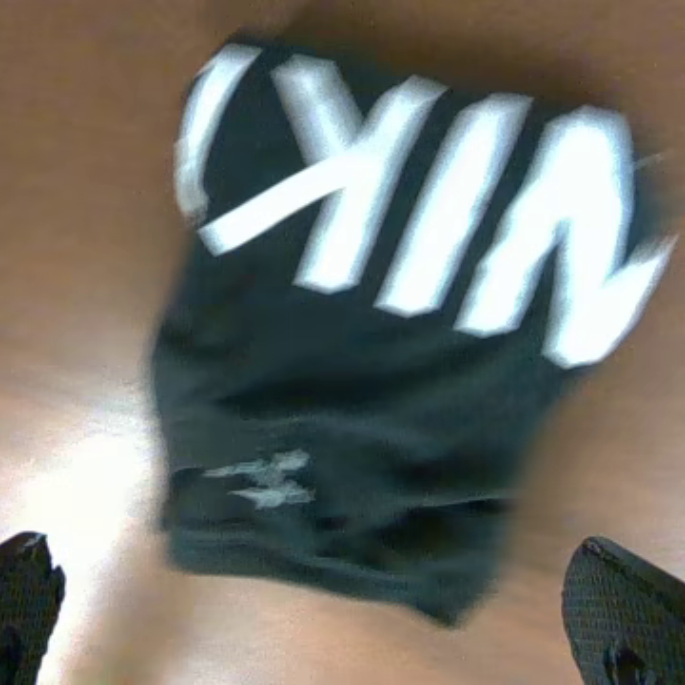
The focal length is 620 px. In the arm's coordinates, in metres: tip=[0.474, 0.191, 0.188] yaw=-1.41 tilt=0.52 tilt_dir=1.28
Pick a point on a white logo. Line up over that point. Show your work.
White logo: pixel (567, 217)
Going straight down, the gripper lands at: (510, 349)
Offset right in the picture ≈ 0.017 m
Offset up in the picture ≈ 0.052 m
Picture right, in the arm's axes = (cos(yaw), sin(yaw)) = (cos(-1.41), sin(-1.41)) = (0.160, -0.987)
Picture up, in the arm's axes = (-sin(yaw), cos(yaw)) = (0.987, 0.160)
Move = offset right × picture right + offset up × picture up = 0.017 × (0.160, -0.987) + 0.052 × (0.987, 0.160) = (0.054, -0.008) m
Goal = tip + move = (0.474, 0.191) + (0.054, -0.008) = (0.528, 0.183) m
Length of the move = √(0.054² + (-0.008)²) = 0.055 m
Already lined up (within 0.02 m)? 0.055 ≥ 0.02, so no
